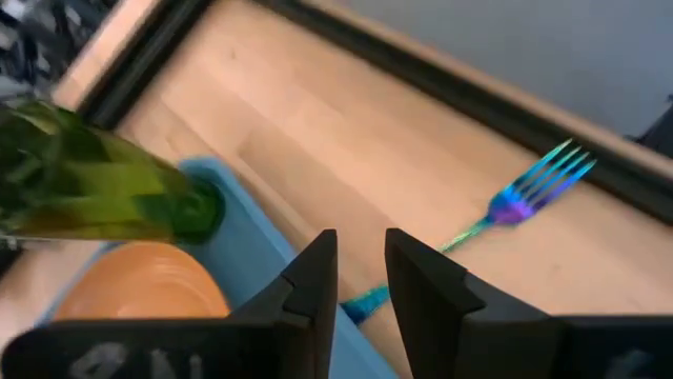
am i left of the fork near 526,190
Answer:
yes
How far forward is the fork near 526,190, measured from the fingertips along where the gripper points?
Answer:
Something like 123 mm.
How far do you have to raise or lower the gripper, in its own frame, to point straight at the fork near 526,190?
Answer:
It's 27 mm down.
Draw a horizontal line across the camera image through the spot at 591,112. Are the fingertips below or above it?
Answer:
In the camera image, the fingertips are below the spot at 591,112.
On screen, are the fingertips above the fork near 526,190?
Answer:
No.
